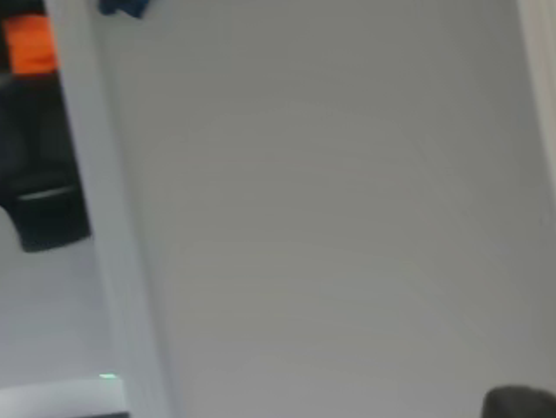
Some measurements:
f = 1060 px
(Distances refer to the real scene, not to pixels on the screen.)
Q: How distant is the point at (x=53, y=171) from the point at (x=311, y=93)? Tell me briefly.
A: roughly 2.19 m
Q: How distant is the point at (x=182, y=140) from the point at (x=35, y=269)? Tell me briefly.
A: roughly 3.21 m
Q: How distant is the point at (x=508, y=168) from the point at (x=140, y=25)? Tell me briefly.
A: roughly 0.58 m
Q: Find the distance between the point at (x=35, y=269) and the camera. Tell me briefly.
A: Around 4.68 m.
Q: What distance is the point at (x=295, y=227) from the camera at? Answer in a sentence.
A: I'd estimate 1.64 m.
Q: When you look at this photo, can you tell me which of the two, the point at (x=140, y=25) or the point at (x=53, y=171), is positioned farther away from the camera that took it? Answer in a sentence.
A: The point at (x=53, y=171) is the farther one.
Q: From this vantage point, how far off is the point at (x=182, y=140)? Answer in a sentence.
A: The depth is 1.63 m.
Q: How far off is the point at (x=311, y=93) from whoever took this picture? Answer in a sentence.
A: I'd say 1.58 m.
